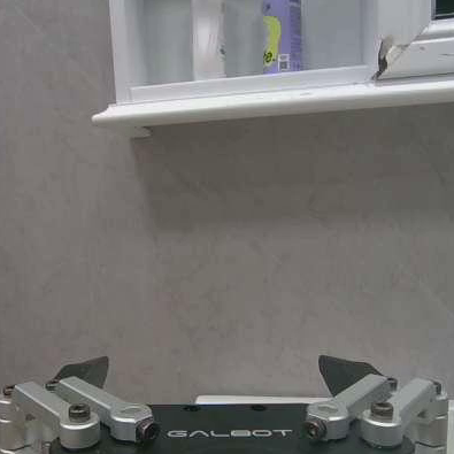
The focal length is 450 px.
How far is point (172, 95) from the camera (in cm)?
48.3
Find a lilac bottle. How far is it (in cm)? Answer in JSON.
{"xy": [283, 2], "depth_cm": 48.3}
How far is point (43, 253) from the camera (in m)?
0.65
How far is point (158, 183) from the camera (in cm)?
59.9
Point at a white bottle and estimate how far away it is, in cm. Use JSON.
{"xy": [204, 53], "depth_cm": 49.9}
